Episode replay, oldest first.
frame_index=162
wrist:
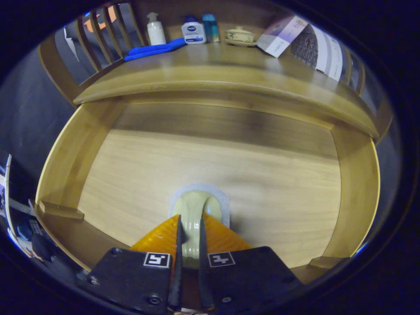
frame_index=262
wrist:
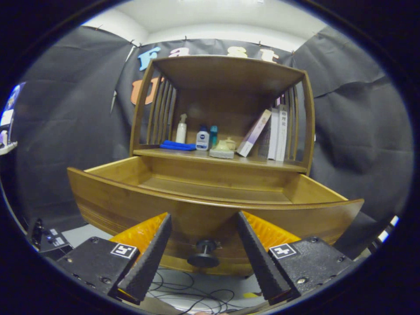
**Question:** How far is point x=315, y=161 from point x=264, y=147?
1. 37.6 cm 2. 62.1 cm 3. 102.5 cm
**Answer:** 2

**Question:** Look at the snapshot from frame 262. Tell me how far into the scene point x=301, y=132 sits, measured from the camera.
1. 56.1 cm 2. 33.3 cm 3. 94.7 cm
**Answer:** 3

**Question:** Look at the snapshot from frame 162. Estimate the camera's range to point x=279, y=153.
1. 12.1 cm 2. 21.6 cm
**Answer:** 2

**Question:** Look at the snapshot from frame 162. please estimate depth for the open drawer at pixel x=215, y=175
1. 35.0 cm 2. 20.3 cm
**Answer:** 2

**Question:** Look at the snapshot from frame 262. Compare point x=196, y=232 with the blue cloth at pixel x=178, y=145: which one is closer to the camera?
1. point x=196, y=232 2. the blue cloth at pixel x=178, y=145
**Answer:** 1

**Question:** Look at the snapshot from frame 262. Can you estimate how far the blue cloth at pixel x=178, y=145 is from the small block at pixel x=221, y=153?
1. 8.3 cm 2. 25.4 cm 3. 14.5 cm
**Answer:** 2

